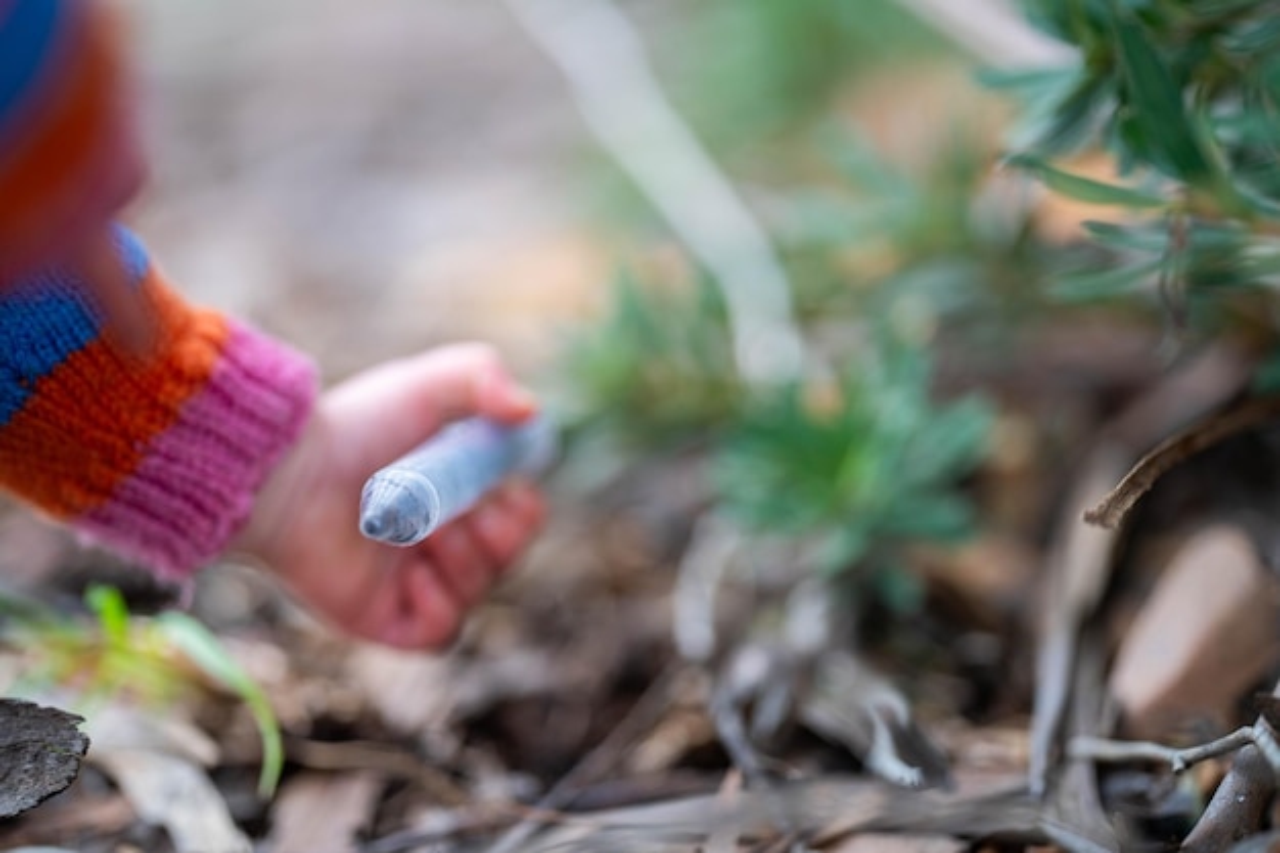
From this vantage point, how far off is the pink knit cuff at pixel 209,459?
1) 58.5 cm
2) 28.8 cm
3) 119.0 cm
1
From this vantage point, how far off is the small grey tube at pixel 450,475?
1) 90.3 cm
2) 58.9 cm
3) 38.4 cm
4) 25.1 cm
2
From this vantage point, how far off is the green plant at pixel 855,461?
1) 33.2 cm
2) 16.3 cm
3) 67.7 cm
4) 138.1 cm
3
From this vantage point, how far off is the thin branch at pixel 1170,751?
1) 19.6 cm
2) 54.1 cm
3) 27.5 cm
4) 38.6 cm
2
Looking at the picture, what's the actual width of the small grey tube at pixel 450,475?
2.1 cm
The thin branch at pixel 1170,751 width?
0.6 cm
